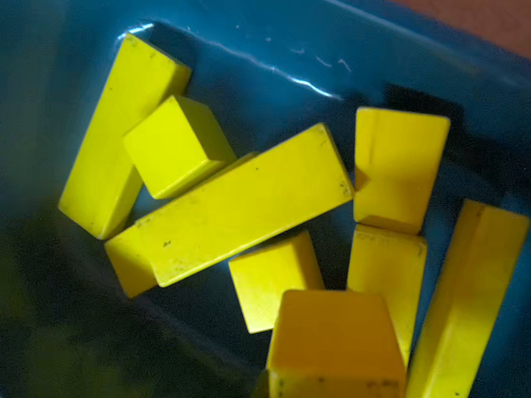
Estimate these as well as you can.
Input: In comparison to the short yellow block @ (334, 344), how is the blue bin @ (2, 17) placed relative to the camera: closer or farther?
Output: farther
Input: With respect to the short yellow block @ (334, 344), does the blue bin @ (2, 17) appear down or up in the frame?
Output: up
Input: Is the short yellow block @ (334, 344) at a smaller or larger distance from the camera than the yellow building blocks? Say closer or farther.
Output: closer
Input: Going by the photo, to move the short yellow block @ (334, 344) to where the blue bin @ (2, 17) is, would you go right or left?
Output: left
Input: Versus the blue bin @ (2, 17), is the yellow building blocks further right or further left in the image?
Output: right
